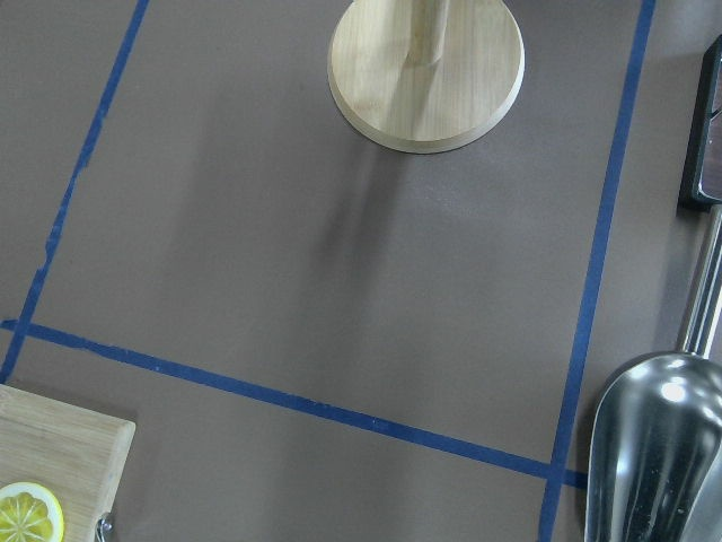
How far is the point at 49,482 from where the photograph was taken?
0.359m

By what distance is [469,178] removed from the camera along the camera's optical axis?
1.289ft

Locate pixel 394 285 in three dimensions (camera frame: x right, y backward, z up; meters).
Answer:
(0.023, -0.382, -0.012)

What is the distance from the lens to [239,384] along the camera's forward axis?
37.7cm

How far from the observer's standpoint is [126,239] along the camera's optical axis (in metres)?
0.403

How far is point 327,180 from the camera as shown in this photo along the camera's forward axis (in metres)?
0.401

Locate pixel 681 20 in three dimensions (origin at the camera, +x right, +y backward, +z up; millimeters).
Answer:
(249, -404, 194)

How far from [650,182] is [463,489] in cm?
25.9

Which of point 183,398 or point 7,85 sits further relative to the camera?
point 7,85

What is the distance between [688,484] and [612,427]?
0.194ft

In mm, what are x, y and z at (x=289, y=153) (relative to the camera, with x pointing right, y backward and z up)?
(-57, -407, 91)

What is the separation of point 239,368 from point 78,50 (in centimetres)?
30.3

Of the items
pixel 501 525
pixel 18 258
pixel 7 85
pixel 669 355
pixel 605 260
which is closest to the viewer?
pixel 669 355

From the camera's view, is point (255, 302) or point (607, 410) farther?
point (255, 302)

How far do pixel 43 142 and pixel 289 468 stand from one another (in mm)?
325

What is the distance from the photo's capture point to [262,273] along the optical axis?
391 millimetres

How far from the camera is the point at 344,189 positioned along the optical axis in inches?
15.69

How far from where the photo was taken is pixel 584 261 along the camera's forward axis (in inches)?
14.80

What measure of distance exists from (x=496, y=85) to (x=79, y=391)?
385mm

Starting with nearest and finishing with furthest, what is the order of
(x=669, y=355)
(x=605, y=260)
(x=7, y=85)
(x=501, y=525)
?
(x=669, y=355)
(x=501, y=525)
(x=605, y=260)
(x=7, y=85)

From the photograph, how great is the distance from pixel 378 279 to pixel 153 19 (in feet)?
0.956

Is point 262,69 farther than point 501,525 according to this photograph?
Yes

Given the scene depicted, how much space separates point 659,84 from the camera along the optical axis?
1.300 ft
